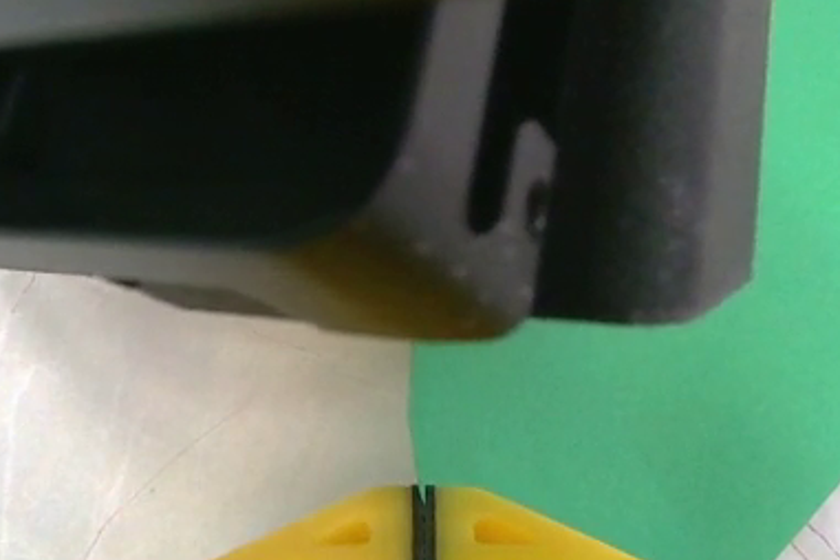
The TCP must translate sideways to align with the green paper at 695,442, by 41 millimeters to the right.
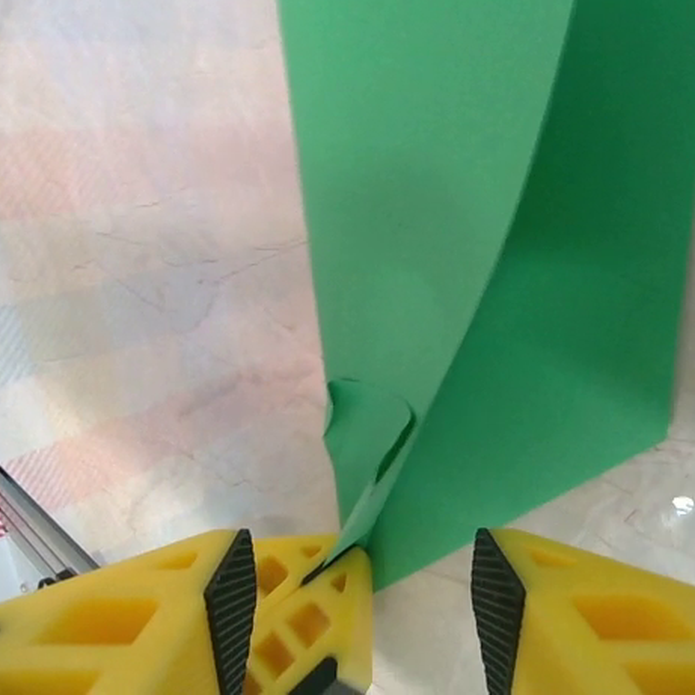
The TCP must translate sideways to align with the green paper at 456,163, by 20 millimeters to the right.
